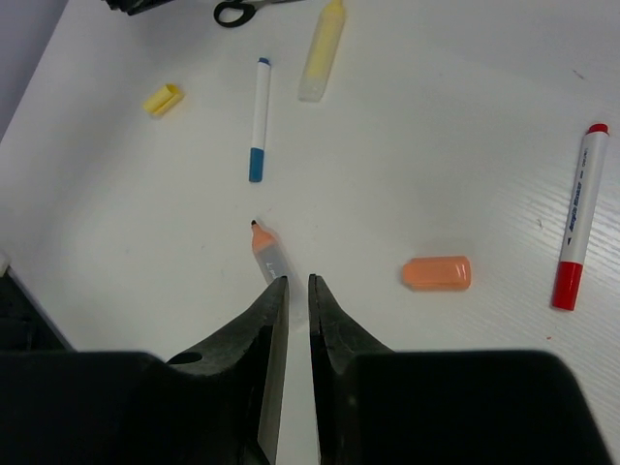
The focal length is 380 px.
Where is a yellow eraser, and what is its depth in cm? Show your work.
Location: (169, 96)
Opposite edges: (148, 111), (179, 87)
Size in pixels = sqrt((179 - 148)^2 + (111 - 87)^2) = 39 px
Actual size: about 4.2 cm
Distance = focal length * actual size / size in pixels = 380 * 4.2 / 39 = 40.9 cm
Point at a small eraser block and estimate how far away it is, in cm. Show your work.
Location: (431, 273)
Opposite edges: (402, 273), (471, 273)
Size in pixels = 471 - 402 = 69 px
Actual size: about 4.7 cm
Distance = focal length * actual size / size in pixels = 380 * 4.7 / 69 = 25.9 cm
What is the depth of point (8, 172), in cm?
54.8
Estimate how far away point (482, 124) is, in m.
0.28
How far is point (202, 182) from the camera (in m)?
0.39
